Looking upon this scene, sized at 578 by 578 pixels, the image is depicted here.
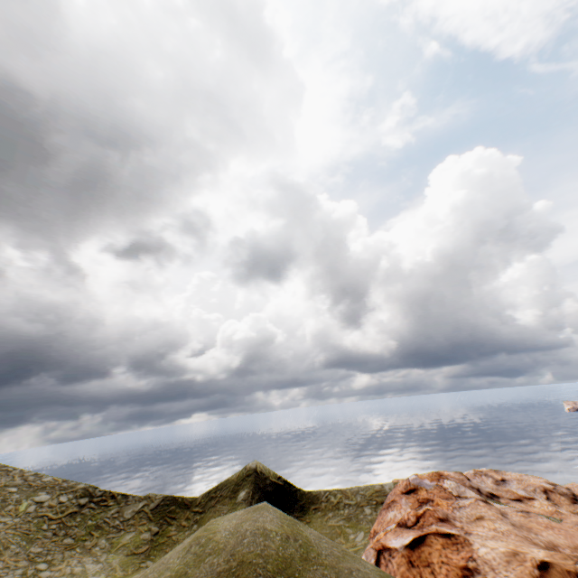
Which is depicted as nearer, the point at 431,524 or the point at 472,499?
the point at 431,524

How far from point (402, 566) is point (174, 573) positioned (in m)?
12.5

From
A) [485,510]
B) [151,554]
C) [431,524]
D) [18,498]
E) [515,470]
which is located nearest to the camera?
[431,524]

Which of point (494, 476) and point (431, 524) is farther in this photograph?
point (494, 476)

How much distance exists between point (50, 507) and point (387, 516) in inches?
1124

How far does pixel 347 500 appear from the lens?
26.1 metres

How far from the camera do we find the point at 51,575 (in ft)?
63.5

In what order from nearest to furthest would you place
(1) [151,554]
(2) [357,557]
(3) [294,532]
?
(3) [294,532], (2) [357,557], (1) [151,554]

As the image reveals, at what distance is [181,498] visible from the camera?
2773 cm

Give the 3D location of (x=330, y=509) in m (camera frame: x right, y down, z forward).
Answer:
(3.61, 19.39, 25.38)

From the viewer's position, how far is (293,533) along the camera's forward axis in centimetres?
923

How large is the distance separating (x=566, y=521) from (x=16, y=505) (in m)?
47.8

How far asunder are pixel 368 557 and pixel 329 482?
7264 cm

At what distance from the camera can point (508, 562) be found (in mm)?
13031

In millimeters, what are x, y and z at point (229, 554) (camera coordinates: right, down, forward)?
(-1644, 7391, 8031)

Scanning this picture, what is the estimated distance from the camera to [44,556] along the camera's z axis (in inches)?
816

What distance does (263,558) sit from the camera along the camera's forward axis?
25.4 ft

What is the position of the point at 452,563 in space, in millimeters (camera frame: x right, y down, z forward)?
(7809, 13130, 13844)

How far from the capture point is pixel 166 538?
78.1ft

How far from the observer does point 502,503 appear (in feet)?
87.8

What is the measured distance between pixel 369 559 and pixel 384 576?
879 centimetres

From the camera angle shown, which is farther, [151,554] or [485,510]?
[151,554]

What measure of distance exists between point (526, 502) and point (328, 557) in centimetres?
3410
